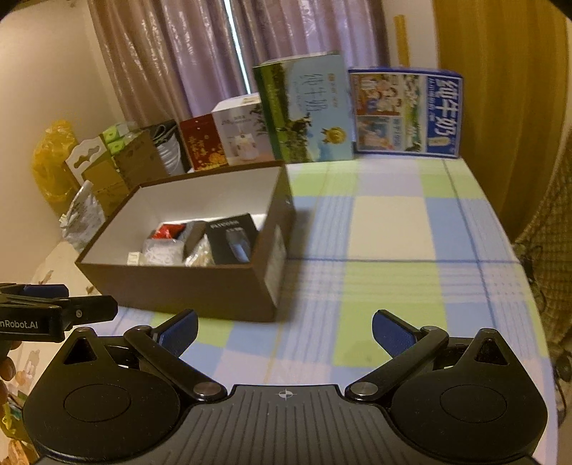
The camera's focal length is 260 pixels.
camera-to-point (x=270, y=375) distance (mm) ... 299
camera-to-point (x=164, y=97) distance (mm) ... 1378
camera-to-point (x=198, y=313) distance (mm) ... 374
